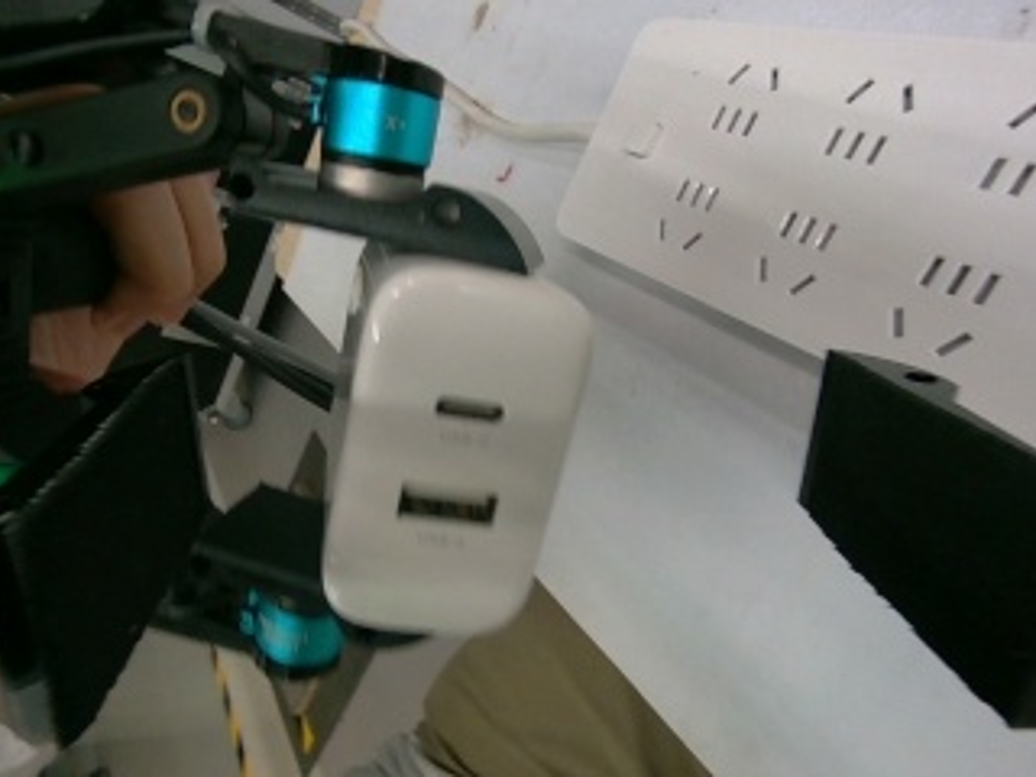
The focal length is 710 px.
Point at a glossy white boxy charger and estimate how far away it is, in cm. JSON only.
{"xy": [471, 335], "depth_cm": 8.6}
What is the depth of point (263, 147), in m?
0.091
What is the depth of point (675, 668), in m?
0.241
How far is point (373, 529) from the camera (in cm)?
9.2
